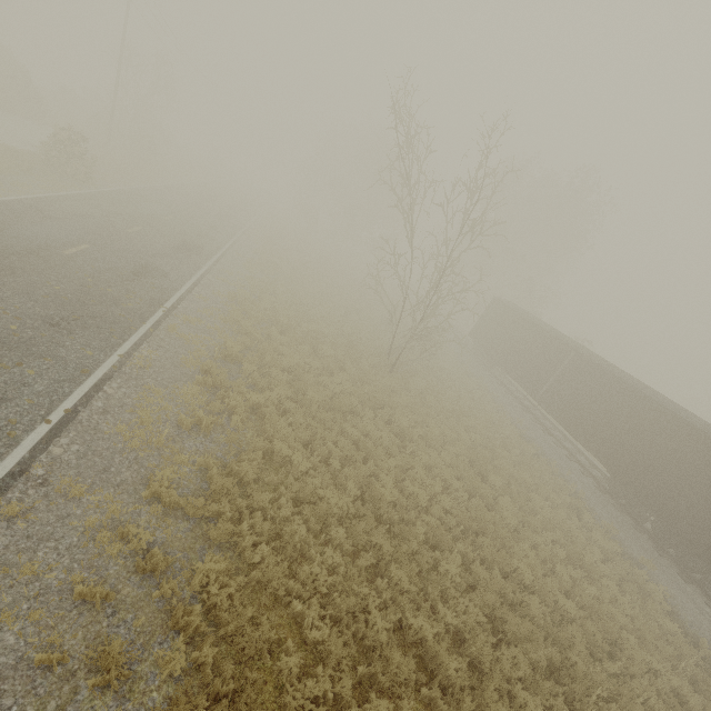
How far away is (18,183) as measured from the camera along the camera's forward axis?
51.6 feet

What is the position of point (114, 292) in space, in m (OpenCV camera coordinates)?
(-7.94, -2.07, 11.73)

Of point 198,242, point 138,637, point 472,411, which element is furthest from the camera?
point 198,242

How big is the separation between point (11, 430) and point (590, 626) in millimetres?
13467

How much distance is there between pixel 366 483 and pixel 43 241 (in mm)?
13558

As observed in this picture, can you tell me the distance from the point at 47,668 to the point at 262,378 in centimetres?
794

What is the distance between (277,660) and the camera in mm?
5656

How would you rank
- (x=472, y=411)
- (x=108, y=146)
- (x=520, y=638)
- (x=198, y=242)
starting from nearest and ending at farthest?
1. (x=520, y=638)
2. (x=472, y=411)
3. (x=198, y=242)
4. (x=108, y=146)

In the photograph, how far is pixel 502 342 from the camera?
992 inches

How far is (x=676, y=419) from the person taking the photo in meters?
14.6

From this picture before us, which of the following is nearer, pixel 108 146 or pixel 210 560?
pixel 210 560

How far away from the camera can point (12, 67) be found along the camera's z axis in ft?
100

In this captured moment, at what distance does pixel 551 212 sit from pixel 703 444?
29725 mm

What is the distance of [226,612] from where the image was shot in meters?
5.52

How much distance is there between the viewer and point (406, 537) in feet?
28.4

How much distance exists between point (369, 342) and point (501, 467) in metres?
9.35

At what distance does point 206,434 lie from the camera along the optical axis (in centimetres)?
870

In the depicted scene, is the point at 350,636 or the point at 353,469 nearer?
the point at 350,636

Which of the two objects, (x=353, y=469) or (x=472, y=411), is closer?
(x=353, y=469)

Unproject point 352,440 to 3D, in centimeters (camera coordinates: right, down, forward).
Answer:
(-9, 283, 1184)

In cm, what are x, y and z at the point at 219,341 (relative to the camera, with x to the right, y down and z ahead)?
(-488, -50, 1276)

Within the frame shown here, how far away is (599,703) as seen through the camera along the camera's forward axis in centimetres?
724

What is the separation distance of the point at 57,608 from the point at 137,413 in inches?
163
